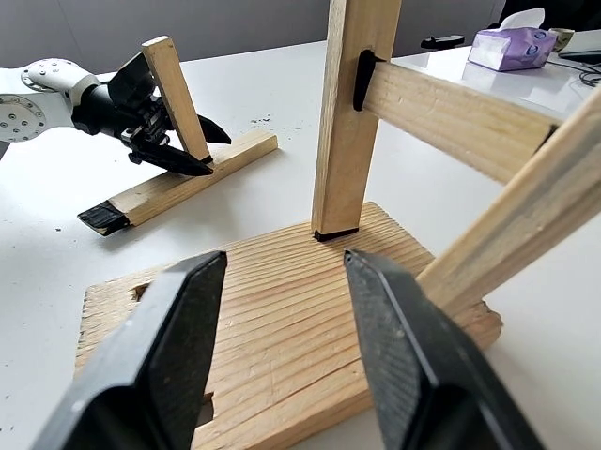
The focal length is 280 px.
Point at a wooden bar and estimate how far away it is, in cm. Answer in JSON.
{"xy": [362, 23], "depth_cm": 14.4}
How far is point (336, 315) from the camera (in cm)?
16.4
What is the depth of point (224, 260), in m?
0.099
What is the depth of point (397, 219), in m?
0.252
